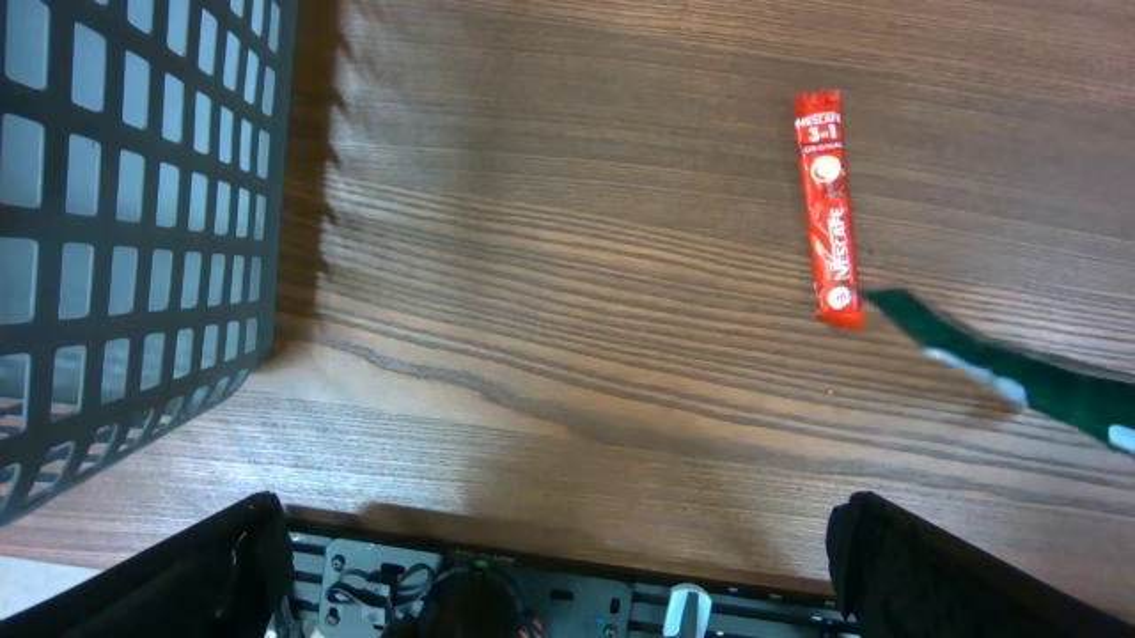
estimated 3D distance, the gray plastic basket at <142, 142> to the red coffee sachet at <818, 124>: 36cm
